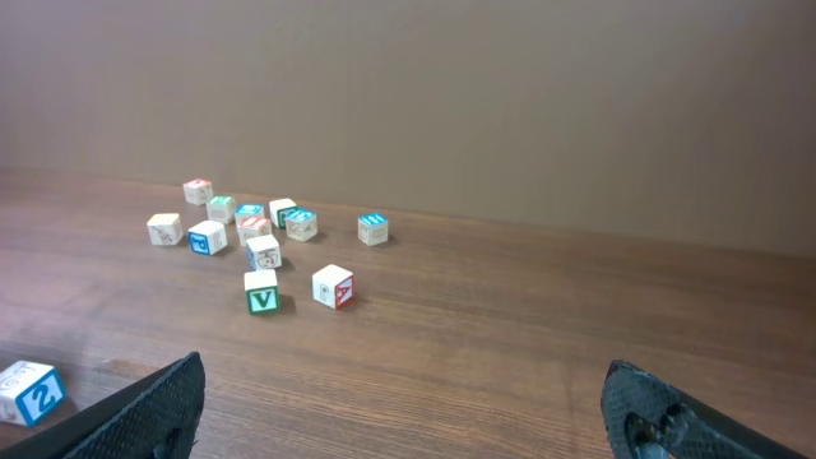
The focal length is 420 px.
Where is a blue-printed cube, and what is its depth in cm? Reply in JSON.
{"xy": [32, 389], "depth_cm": 27.5}
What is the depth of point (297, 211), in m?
0.535
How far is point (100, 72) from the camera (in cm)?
63.4
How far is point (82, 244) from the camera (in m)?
0.502
